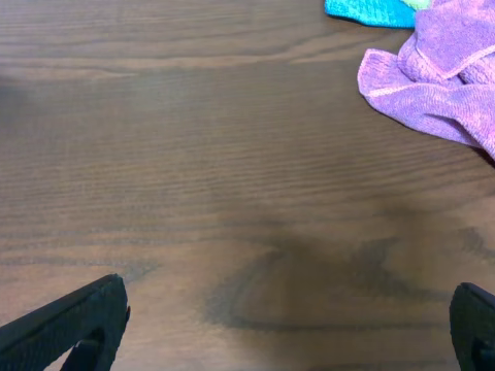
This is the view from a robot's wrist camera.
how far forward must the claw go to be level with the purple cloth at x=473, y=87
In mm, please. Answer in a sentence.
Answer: The remaining forward travel before the fingers are even with the purple cloth at x=473, y=87 is 177 mm.
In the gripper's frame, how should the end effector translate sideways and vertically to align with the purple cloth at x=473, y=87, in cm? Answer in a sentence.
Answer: It's 13 cm right and 4 cm up in the gripper's frame.
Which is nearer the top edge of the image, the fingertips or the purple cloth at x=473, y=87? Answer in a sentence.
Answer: The purple cloth at x=473, y=87 is nearer the top of the image than the fingertips.
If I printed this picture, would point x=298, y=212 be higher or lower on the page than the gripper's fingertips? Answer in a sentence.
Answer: In the picture, point x=298, y=212 appears higher than the gripper's fingertips.
